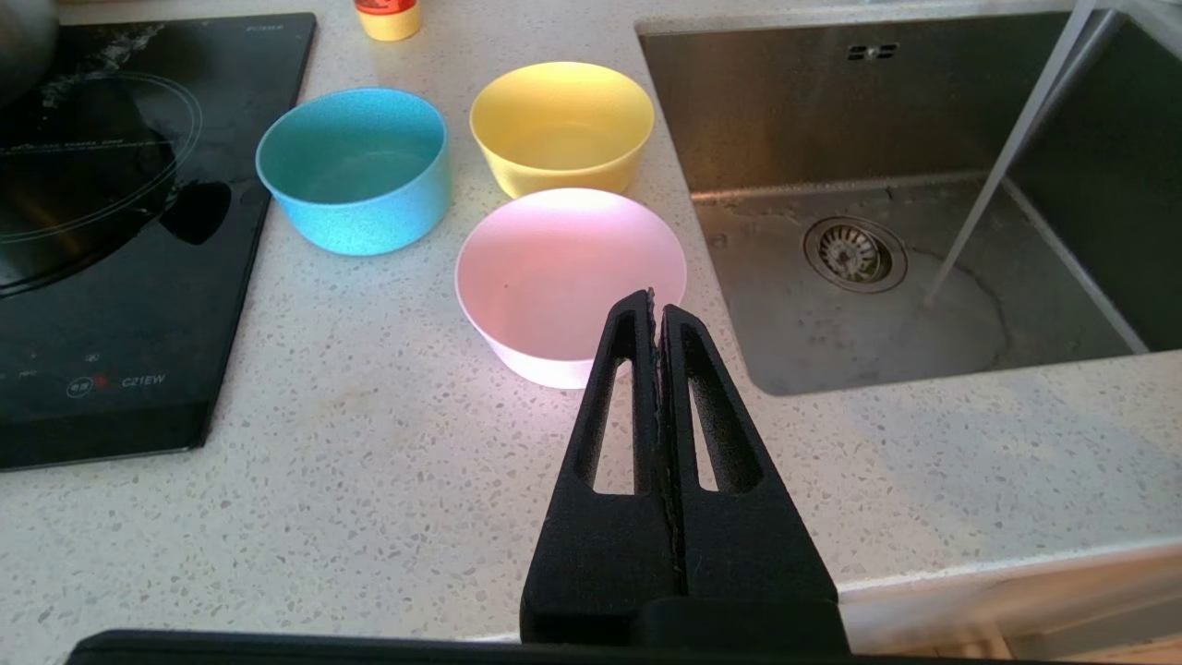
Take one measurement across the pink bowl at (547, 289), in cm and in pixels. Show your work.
Real size: about 11.7 cm
Opposite edges: (488, 342), (643, 206)
Size in the image = sqrt((643 - 488)^2 + (342 - 206)^2) = 206 px
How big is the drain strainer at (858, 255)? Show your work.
Real size: about 11.9 cm
Opposite edges: (809, 231), (902, 277)
Size in the image = sqrt((902 - 809)^2 + (277 - 231)^2) = 104 px
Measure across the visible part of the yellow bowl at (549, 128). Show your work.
Real size: about 12.0 cm
Opposite edges: (473, 132), (653, 124)
Size in the image = sqrt((653 - 473)^2 + (132 - 124)^2) = 180 px
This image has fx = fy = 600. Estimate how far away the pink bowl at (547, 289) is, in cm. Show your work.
Depth = focal length * real size / size in the image = 600 * 11.7 / 206 = 34.1 cm
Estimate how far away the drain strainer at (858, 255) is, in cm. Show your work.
Depth = focal length * real size / size in the image = 600 * 11.9 / 104 = 68.7 cm
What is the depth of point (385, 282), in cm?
37.2
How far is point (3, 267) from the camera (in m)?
0.367
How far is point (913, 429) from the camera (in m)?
0.317
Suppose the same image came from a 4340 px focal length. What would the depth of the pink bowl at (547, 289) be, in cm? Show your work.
Depth = focal length * real size / size in the image = 4340 * 11.7 / 206 = 246.5 cm
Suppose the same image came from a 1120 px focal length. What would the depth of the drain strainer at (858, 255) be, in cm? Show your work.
Depth = focal length * real size / size in the image = 1120 * 11.9 / 104 = 128.2 cm
